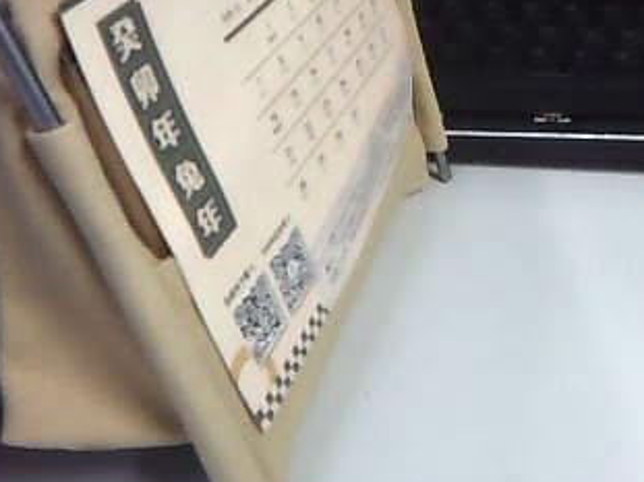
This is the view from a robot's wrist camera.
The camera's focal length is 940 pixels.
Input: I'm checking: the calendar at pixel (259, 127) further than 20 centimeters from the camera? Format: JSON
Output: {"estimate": true}
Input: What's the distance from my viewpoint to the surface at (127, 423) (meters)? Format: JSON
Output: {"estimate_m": 0.223}
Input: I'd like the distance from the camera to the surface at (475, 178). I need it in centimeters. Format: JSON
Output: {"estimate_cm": 38.9}
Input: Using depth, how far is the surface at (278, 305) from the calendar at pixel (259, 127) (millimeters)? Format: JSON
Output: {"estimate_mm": 47}
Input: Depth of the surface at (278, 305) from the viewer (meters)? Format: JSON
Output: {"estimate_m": 0.250}
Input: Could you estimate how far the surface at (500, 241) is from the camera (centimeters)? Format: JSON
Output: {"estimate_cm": 35.7}
